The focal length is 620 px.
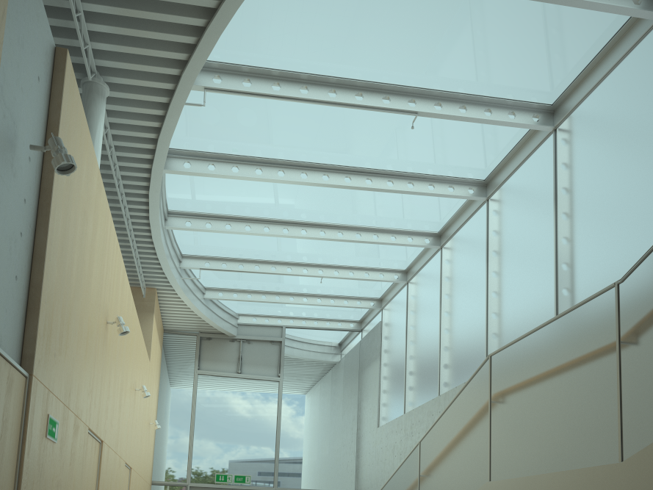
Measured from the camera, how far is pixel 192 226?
10.2m

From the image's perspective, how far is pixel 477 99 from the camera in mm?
7815

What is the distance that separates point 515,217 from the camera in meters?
8.53

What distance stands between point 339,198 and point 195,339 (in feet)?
21.0

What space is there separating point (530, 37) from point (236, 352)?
32.3 ft

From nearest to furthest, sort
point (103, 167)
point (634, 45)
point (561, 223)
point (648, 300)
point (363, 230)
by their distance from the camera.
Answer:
point (648, 300) < point (634, 45) < point (561, 223) < point (103, 167) < point (363, 230)

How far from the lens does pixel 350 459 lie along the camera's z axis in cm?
1420

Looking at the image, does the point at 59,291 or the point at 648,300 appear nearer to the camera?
the point at 648,300

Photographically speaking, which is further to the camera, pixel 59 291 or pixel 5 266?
pixel 59 291

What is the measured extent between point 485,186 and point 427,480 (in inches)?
199

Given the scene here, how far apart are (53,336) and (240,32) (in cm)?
386

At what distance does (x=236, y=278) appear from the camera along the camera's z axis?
1291 cm

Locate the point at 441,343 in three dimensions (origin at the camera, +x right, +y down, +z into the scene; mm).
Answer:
(1881, 1553, 10261)

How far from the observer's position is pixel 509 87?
25.1 ft

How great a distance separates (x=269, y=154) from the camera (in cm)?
878

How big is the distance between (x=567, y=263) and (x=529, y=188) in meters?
1.53

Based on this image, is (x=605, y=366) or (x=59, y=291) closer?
(x=605, y=366)

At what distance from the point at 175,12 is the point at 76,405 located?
10.7 ft

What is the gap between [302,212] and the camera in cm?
1030

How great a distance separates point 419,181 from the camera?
9.37 metres

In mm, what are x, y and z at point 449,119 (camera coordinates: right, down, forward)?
(1383, -1328, 7759)

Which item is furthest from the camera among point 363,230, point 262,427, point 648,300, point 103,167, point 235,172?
point 262,427

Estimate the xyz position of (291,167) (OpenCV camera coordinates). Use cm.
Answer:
(-46, -97, 899)
